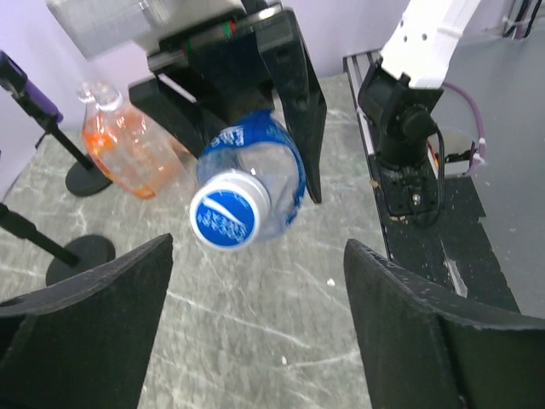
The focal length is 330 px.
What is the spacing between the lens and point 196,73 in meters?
0.194

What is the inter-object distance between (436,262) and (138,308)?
370 millimetres

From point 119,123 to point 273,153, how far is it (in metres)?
0.326

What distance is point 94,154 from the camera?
0.478 metres

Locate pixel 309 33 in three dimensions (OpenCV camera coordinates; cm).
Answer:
(7.3, -33.1, 63.4)

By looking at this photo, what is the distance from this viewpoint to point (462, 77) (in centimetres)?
56.0

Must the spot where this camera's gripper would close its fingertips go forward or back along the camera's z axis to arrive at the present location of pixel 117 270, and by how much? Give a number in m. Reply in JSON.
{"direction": "back", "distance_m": 0.048}

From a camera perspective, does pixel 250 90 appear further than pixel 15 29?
No

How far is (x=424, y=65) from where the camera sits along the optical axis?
34.3 cm

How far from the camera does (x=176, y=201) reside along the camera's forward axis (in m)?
0.554

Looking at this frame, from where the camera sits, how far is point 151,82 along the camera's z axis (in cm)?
18.1

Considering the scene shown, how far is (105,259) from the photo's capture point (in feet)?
1.642

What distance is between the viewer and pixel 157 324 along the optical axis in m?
0.135

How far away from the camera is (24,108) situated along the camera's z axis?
1.681 feet

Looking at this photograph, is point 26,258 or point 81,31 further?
point 26,258

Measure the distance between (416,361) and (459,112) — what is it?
54.0 centimetres

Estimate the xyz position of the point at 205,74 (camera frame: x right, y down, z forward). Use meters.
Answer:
(-0.038, -0.076, 0.191)

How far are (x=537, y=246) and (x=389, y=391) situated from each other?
0.389 metres

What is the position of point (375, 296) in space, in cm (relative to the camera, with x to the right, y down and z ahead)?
(3.4, 2.9, 10.8)

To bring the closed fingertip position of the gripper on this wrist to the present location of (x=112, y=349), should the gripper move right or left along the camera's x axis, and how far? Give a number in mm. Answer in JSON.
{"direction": "left", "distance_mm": 40}

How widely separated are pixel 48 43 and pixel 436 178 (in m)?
0.740

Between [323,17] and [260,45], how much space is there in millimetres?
531

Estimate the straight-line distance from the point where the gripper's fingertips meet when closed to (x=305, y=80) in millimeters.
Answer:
96

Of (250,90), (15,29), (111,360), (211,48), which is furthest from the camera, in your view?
(15,29)

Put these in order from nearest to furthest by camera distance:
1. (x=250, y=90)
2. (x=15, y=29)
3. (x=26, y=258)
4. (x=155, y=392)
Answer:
1. (x=250, y=90)
2. (x=155, y=392)
3. (x=26, y=258)
4. (x=15, y=29)

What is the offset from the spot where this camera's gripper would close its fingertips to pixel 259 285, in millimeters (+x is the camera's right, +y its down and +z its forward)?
(-10, 85, 283)

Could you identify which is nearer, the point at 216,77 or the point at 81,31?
the point at 81,31
